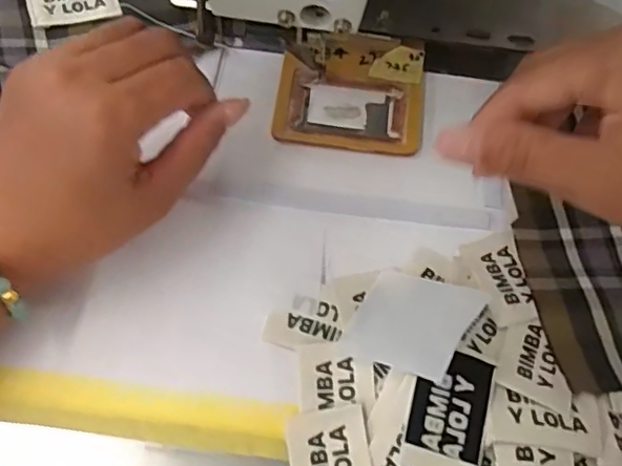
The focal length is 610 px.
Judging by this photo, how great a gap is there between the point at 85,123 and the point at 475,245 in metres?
0.191

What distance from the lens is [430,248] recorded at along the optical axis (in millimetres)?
306

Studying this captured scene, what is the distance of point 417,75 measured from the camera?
0.347m

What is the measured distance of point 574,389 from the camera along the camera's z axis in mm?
262

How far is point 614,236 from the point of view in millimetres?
313

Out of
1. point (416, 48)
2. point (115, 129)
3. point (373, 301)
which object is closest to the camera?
point (115, 129)

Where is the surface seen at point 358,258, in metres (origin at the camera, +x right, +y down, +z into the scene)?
(0.024, 0.013, 0.302)

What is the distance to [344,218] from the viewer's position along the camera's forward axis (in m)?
0.315

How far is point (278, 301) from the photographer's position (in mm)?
290

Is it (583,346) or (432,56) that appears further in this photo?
(432,56)

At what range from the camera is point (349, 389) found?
0.269m

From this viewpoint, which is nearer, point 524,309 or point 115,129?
point 115,129

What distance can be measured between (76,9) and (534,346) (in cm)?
31.2

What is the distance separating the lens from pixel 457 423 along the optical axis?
0.249 m

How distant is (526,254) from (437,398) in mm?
95

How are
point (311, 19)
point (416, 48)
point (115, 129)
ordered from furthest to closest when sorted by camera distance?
point (416, 48)
point (311, 19)
point (115, 129)

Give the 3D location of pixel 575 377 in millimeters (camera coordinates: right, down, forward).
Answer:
(117, 64, 265)

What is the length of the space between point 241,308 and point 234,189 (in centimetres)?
6.5

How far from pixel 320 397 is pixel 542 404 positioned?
0.095 m

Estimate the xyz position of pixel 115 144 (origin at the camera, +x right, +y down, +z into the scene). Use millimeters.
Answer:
(-77, -35, 240)

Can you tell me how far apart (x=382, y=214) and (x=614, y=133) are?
13.6 centimetres

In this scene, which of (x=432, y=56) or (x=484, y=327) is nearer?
(x=484, y=327)

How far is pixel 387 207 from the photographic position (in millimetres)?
319
